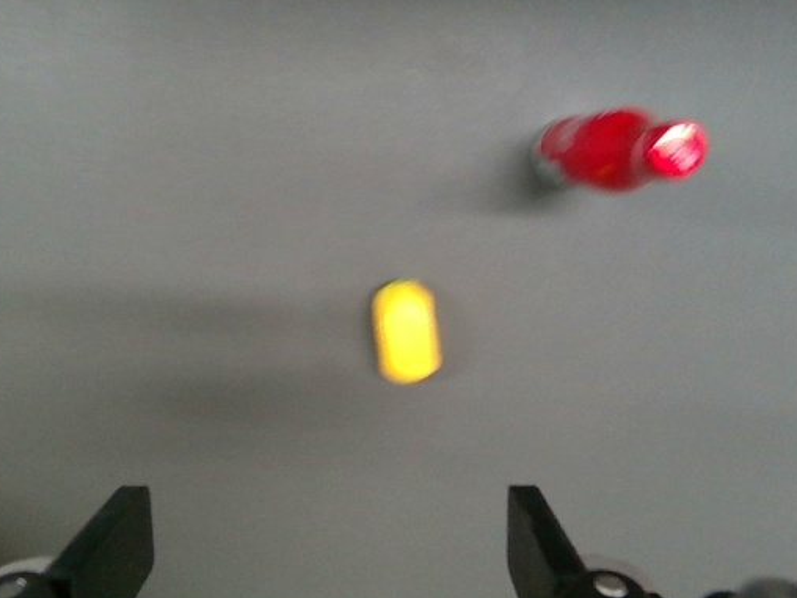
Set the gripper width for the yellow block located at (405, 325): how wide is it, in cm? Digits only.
4.7
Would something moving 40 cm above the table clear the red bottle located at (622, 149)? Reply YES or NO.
YES
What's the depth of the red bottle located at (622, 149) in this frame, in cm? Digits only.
32.4
